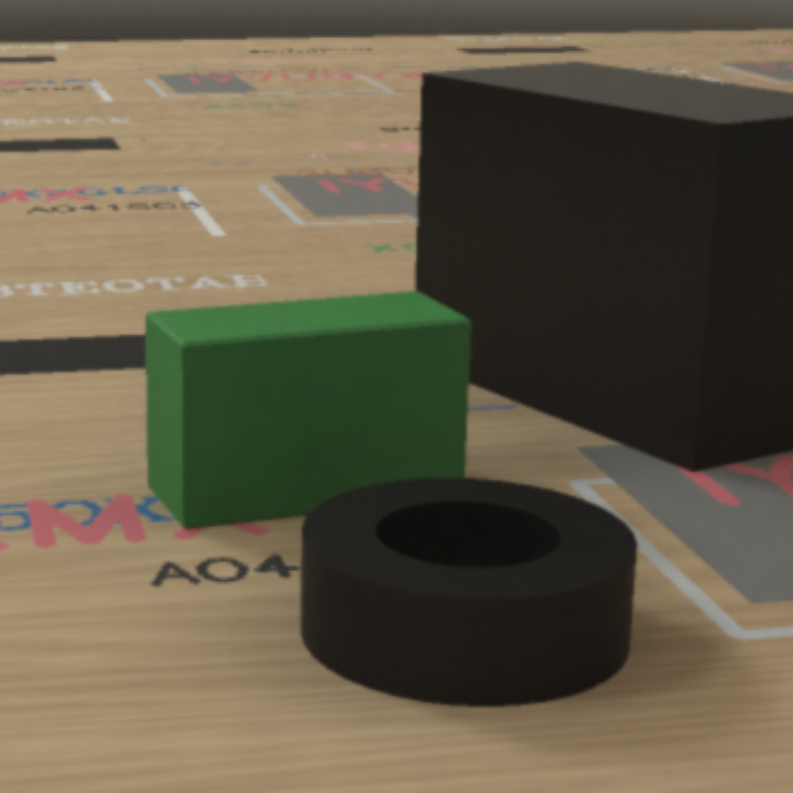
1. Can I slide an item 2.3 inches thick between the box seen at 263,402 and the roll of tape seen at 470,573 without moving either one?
no
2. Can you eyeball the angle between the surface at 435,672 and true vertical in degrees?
0
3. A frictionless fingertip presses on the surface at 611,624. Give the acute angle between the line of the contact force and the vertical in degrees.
90
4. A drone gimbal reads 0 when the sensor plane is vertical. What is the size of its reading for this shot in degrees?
17
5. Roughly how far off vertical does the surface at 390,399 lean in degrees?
0
